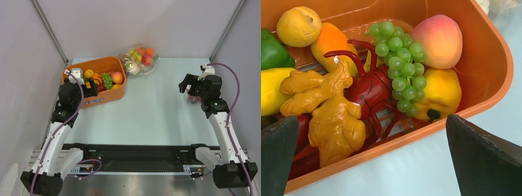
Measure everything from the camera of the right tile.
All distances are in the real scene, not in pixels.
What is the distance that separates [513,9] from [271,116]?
1.649 ft

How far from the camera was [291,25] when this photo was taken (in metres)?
0.348

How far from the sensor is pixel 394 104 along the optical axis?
36.5cm

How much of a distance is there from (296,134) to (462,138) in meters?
0.091

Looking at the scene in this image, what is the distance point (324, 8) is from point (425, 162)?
297mm

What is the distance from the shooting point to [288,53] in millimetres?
373

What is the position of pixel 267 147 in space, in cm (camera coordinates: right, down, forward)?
(-5.2, 2.1, 10.4)

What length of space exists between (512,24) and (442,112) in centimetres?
32.1

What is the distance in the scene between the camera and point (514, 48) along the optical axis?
535 mm

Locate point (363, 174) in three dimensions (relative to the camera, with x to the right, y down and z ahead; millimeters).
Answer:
(-44, 118, 393)

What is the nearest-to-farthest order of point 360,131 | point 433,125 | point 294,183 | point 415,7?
point 294,183
point 433,125
point 360,131
point 415,7

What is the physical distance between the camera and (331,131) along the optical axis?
29.1 centimetres

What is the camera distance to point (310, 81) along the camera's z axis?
300 mm

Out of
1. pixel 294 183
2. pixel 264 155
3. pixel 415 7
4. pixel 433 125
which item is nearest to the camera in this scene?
pixel 264 155

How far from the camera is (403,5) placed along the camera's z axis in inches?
17.83

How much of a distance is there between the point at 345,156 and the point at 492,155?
22.2 centimetres

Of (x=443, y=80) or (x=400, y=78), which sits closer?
(x=400, y=78)

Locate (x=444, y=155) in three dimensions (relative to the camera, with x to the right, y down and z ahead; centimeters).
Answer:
(8.6, 9.4, 42.3)

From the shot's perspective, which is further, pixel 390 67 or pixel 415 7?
pixel 415 7

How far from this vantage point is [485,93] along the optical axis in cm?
32.9

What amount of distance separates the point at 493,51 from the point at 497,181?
0.883 feet

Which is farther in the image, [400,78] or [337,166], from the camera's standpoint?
[400,78]

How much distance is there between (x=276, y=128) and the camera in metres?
0.116
